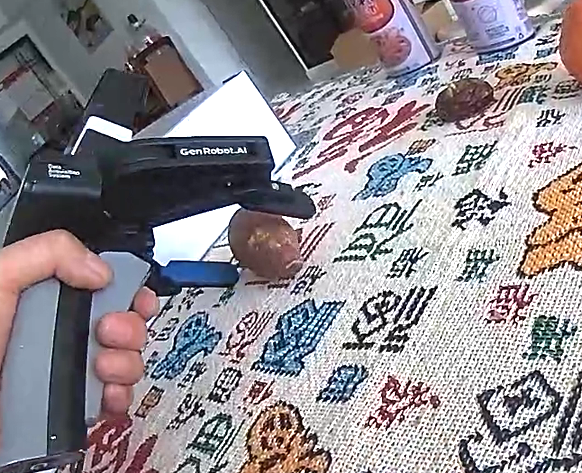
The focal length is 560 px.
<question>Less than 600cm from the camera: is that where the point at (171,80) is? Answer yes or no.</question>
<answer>Yes</answer>
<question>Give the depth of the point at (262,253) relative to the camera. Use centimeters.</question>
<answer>Around 34.3cm</answer>
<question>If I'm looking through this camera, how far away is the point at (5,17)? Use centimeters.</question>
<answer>Around 516.1cm</answer>
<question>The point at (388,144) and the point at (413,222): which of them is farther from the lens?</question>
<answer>The point at (388,144)</answer>
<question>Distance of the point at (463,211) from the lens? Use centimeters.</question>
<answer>Around 29.1cm</answer>
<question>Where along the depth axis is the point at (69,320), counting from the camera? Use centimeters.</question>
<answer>Around 21.8cm</answer>
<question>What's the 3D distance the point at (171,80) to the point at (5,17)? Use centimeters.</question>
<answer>Around 256.2cm</answer>
